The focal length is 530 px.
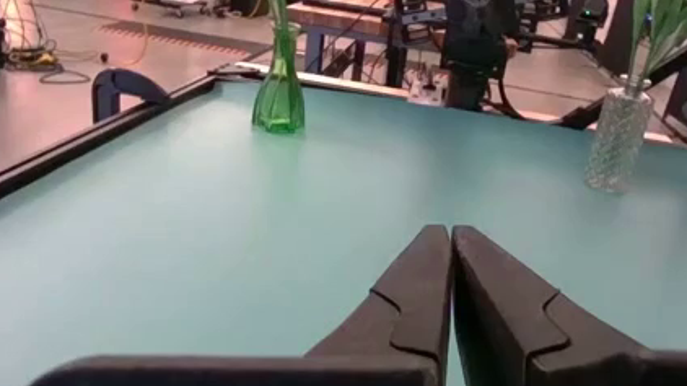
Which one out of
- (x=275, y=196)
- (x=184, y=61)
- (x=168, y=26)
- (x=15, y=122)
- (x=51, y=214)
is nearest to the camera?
(x=51, y=214)

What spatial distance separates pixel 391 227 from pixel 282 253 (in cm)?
10.4

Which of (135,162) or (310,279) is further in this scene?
(135,162)

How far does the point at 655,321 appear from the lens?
14.86 inches

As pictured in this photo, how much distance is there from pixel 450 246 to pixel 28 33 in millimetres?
4839

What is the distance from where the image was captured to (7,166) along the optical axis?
1.567ft

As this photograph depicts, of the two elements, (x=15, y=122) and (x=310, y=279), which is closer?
(x=310, y=279)

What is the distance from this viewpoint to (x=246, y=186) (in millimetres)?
513

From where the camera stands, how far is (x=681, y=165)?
0.68m

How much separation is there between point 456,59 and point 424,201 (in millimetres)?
282

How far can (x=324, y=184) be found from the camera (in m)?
0.53

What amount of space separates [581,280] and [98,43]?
14.951 feet

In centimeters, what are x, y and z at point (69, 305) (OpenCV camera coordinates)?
(-16.7, 6.8, 34.8)

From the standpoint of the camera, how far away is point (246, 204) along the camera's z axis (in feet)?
1.58

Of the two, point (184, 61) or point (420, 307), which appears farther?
point (184, 61)

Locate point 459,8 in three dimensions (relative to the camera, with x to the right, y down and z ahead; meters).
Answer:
(0.126, -0.200, 0.553)

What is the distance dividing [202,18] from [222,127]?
210.40 inches

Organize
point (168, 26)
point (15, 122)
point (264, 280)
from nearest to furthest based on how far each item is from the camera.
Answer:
point (264, 280) → point (15, 122) → point (168, 26)

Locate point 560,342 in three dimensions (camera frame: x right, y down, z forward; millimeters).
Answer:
(25, 17, 60)

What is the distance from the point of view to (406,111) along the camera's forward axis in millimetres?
766

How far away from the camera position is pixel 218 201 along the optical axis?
0.48 m

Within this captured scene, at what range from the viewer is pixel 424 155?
24.53 inches

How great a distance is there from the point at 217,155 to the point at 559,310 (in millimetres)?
527
